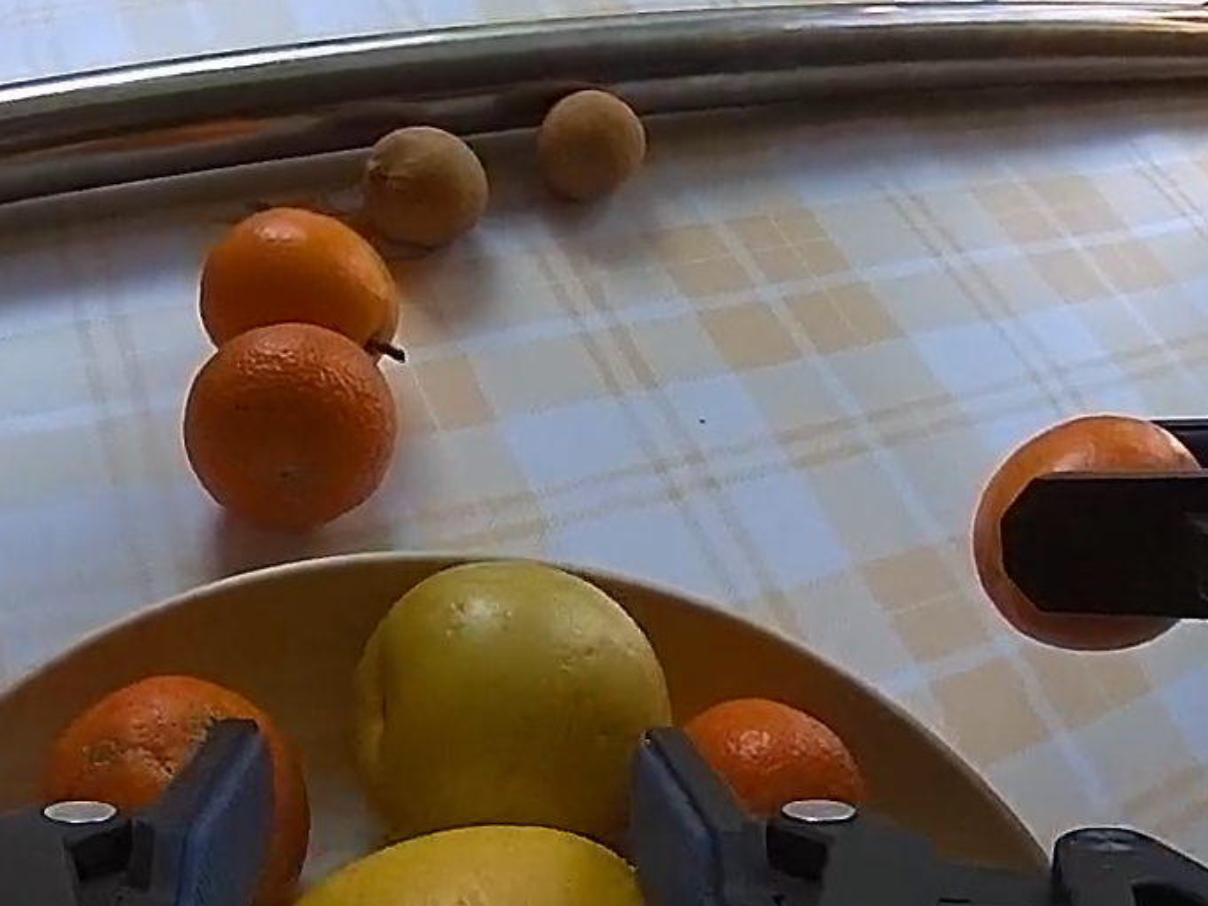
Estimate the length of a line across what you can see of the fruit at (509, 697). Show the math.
Real span: about 4.4 cm
Edges: (353, 696), (665, 699)
Apparent span = sqrt((665 - 353)^2 + (699 - 696)^2) = 312 px
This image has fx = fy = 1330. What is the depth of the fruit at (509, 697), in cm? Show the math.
Distance = focal length * real span / apparent span = 1330 * 4.4 / 312 = 18.8 cm
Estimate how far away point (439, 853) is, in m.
0.145
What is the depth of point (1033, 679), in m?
0.240
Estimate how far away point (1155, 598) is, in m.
0.148
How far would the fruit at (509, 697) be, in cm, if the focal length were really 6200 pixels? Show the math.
Distance = focal length * real span / apparent span = 6200 * 4.4 / 312 = 87.4 cm
